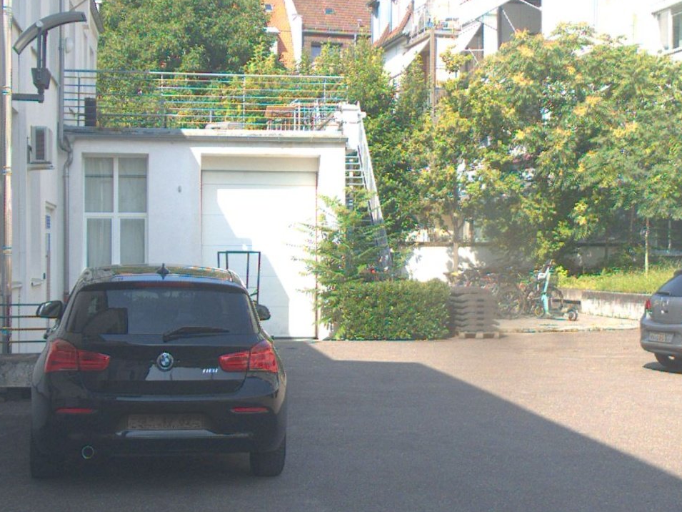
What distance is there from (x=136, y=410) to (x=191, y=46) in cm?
4776

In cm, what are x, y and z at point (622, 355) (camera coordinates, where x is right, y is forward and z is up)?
(462, 1884, -154)

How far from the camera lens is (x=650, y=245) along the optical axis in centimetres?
3225

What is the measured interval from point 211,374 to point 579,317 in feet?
67.3

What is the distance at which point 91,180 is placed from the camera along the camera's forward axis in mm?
23867

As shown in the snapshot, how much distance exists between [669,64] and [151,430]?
86.6ft

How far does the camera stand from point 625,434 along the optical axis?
10.2 meters

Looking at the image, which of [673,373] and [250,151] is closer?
[673,373]

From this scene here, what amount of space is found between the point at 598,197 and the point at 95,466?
2489 centimetres

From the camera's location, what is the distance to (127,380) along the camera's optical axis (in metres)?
7.43

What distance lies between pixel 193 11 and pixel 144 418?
46.6 metres

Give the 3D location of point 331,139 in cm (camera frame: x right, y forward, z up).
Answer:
(-20, 2363, 228)

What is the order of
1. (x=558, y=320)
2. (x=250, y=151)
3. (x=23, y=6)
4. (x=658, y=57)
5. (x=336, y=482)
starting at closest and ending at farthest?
(x=336, y=482) → (x=23, y=6) → (x=250, y=151) → (x=558, y=320) → (x=658, y=57)

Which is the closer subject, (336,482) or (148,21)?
(336,482)

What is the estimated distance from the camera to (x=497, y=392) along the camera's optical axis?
13.3 metres

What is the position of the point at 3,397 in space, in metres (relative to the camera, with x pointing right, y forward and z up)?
(-3.47, 11.92, -1.38)

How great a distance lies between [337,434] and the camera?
33.2 feet

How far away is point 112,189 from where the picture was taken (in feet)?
78.2

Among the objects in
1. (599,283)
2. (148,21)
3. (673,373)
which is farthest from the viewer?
(148,21)

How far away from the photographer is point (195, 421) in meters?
7.48

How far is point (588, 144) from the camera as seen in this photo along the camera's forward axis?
32891 mm

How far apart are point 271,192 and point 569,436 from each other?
49.1ft

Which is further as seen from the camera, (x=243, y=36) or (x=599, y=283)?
(x=243, y=36)
